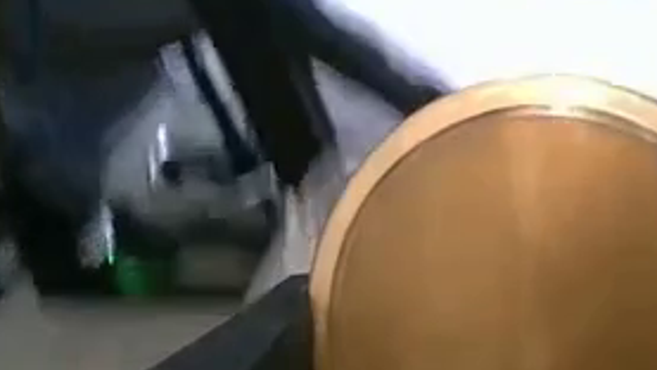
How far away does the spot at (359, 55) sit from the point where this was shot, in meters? 0.416
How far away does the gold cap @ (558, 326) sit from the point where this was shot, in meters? 0.090
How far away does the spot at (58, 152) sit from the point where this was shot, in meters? 0.575
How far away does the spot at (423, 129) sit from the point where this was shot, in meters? 0.096
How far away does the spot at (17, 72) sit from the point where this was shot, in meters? 0.564
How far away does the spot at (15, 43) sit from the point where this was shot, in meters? 0.572
